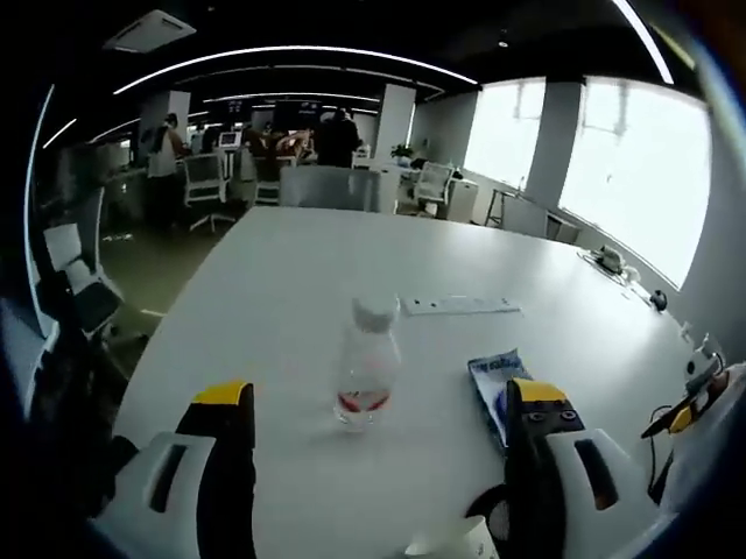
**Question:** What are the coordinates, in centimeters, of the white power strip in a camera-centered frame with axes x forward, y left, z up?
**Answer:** (49.2, -15.5, -5.4)

